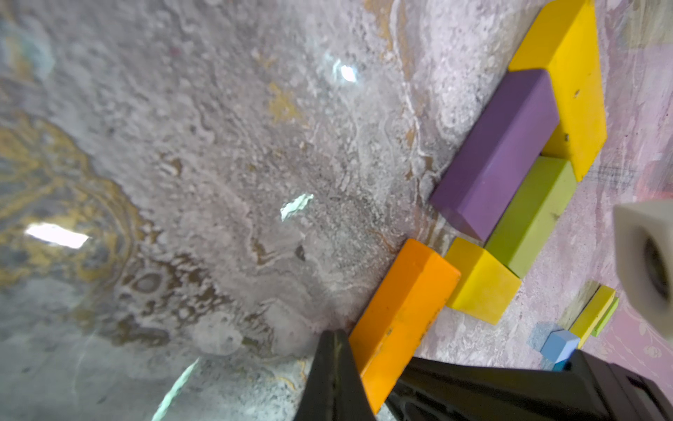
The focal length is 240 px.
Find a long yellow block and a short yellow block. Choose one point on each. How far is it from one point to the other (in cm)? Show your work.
Long yellow block: pixel (571, 80), depth ≈ 9.7 cm
Short yellow block: pixel (480, 281), depth ≈ 11.3 cm
Offset in the image plane ≈ 8.6 cm
Depth offset = 11.3 − 9.7 = 1.6 cm
Total distance = √(offset in the image plane² + depth offset²) = √(8.6² + 1.6²) = 8.7 cm
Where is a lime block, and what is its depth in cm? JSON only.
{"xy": [531, 215], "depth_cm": 12.4}
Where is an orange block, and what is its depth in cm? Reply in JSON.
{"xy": [400, 302], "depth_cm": 9.0}
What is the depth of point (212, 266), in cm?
6.5
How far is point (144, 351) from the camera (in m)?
0.063
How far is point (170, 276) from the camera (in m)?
0.061
